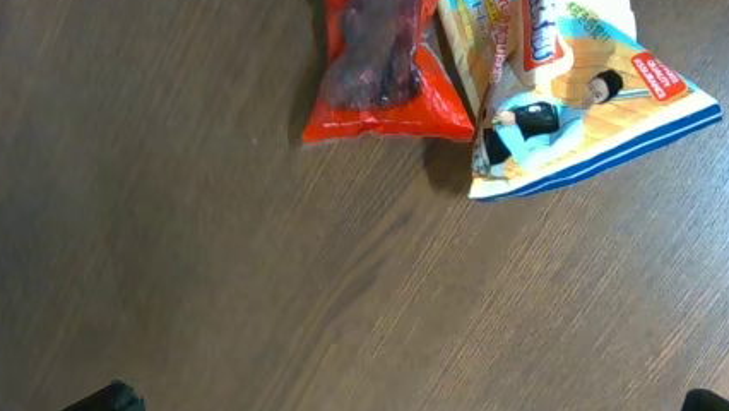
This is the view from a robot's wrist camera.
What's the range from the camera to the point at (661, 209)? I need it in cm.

33.1

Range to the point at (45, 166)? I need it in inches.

16.4

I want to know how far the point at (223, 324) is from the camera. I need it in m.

0.398

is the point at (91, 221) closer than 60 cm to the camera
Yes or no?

Yes.

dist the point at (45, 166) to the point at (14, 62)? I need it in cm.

7.6

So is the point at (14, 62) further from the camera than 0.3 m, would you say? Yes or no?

Yes.

